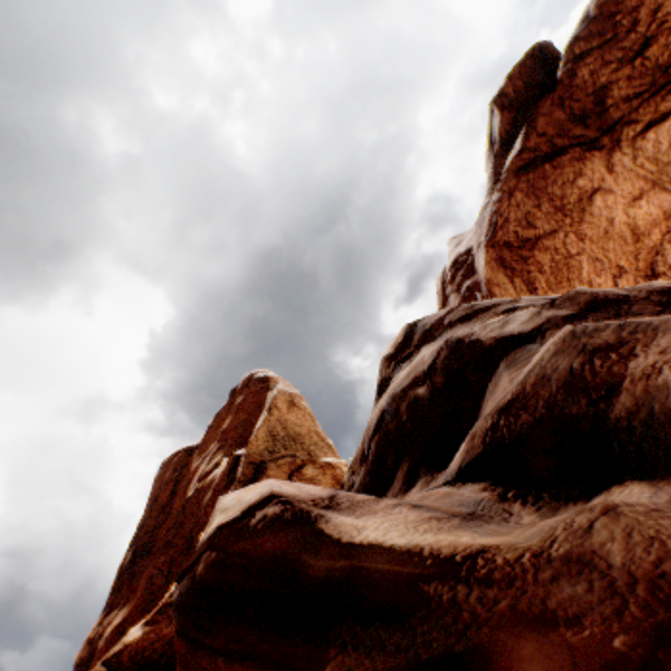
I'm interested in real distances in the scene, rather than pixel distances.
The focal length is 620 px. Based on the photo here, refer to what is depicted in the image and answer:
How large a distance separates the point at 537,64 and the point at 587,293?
29.4 metres

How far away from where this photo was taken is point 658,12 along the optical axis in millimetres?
26852

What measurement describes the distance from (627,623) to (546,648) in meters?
0.46

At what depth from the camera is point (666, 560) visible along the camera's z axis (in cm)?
325

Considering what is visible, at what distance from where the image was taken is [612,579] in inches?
130

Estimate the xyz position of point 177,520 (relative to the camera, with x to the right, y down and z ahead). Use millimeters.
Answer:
(-6492, 7743, 24735)

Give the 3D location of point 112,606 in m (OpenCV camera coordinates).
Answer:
(-9.14, 11.20, 24.11)

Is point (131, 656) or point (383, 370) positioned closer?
point (383, 370)

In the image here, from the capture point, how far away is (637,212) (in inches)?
1028

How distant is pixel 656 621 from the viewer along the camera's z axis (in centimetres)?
298

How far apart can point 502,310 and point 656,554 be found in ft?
24.7

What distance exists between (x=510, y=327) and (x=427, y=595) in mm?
4869

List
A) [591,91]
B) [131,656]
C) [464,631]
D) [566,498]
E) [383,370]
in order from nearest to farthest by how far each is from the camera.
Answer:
[464,631], [566,498], [383,370], [131,656], [591,91]

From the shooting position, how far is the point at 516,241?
1152 inches

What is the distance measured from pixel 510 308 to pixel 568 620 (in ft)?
25.7

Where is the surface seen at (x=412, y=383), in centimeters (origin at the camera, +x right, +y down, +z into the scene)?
(116, 78, 916)

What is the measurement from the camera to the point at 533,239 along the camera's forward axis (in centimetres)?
2865

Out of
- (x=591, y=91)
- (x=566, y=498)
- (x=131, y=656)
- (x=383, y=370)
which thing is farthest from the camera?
(x=591, y=91)

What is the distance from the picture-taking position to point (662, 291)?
8352mm

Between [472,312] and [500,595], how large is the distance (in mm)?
7632

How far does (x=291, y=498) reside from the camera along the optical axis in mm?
5955

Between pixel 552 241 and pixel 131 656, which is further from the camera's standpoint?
pixel 552 241

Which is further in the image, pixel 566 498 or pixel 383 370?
pixel 383 370
